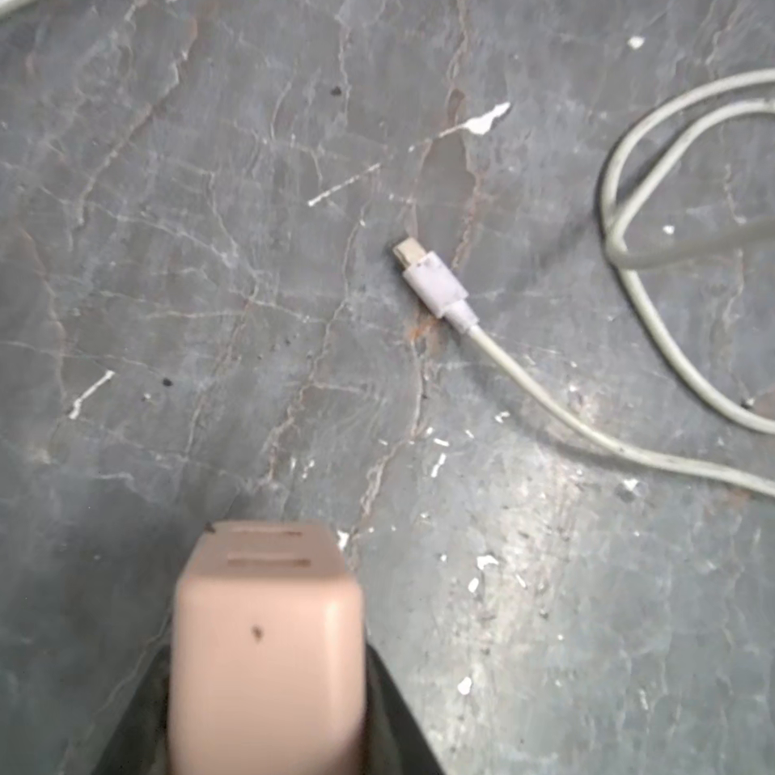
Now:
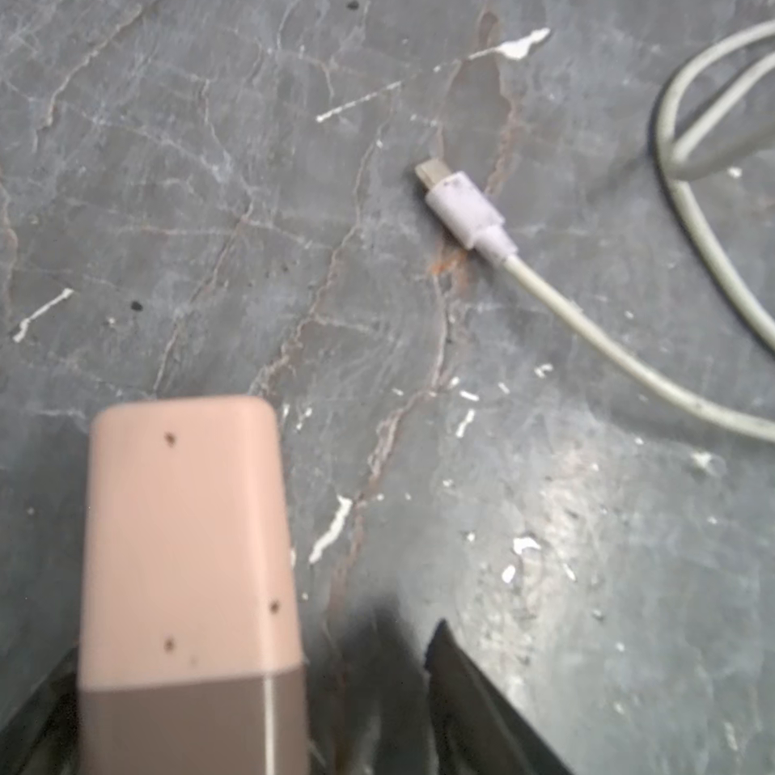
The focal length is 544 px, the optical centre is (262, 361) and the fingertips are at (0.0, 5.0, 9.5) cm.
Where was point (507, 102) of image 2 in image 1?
[472, 176]
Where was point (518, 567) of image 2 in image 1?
[480, 579]
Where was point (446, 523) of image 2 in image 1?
[423, 548]
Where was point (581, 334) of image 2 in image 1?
[531, 389]
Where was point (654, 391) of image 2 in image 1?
[589, 438]
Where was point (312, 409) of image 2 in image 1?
[314, 461]
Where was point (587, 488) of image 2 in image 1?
[536, 513]
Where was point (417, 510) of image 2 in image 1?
[401, 539]
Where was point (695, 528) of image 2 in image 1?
[622, 540]
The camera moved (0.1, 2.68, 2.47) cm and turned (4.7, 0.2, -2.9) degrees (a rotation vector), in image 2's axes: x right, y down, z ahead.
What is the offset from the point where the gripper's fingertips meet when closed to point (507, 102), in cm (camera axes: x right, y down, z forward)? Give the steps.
Match in image 1: (472, 176)
Lens distortion: small
Corrected for the turn = (472, 176) rotated by (-4.7, -0.2, 2.9) degrees = (473, 235)
Shift in y = 235 - 102 = 133 px
Pixels from centre = 235 - 361 = -126 px
Depth = (focal length · move down - pixels from centre · move ahead) / shift = (544 · 2.68 - (-126) · 2.47) / 133 = (1457.92 - (-311.22)) / 133 = 1769.14 / 133 = 13.3 cm
Right of the camera ≈ 6.0 cm
Down from the camera ≈ -5.9 cm
Offset = (right, down, depth) - fingertips = (6.0, -5.9, 13.3) - (0.0, 5.0, 9.5) = (6.0, -10.9, 3.8) cm
Would the fingertips close on that exact spot? no
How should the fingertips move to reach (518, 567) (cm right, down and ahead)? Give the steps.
Match in image 1: (480, 579)
Lens distortion: small
Corrected for the turn = (480, 579) rotated by (-4.7, -0.2, 2.9) degrees = (473, 644)
Shift in y = 644 - 567 = 77 px
Pixels from centre = 644 - 361 = 283 px
Depth = (focal length · move down - pixels from centre · move ahead) / shift = (544 · 2.68 - 283 · 2.47) / 77 = (1457.92 - 699.01) / 77 = 758.91 / 77 = 9.9 cm
Right of the camera ≈ 4.6 cm
Down from the camera ≈ 3.5 cm
Offset = (right, down, depth) - fingertips = (4.6, 3.5, 9.9) - (0.0, 5.0, 9.5) = (4.6, -1.5, 0.4) cm
Would the fingertips close on that exact spot? maybe
